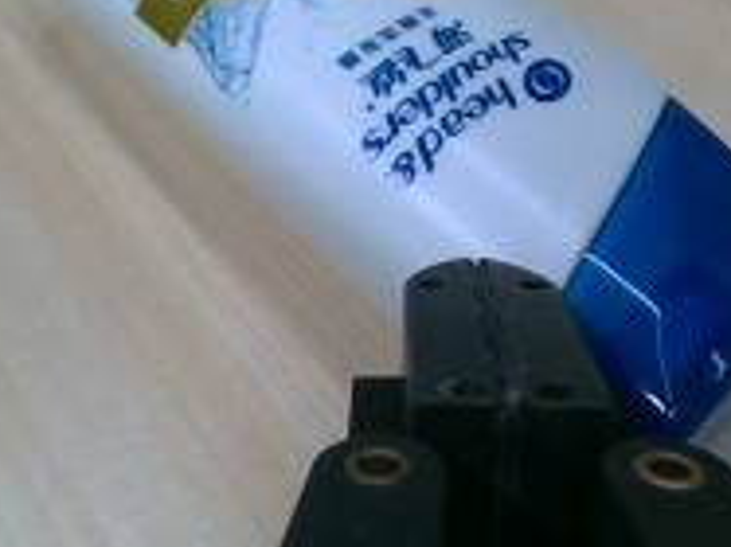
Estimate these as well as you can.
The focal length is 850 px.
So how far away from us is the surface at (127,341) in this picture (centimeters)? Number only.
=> 15.2
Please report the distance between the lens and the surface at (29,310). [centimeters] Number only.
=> 15.8
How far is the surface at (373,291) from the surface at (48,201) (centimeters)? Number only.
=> 7.8
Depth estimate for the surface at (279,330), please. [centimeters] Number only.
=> 14.8
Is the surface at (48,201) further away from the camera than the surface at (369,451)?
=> Yes
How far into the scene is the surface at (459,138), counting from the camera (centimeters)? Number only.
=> 12.0
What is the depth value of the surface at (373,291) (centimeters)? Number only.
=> 12.9
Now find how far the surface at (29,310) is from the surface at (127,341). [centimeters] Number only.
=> 2.1
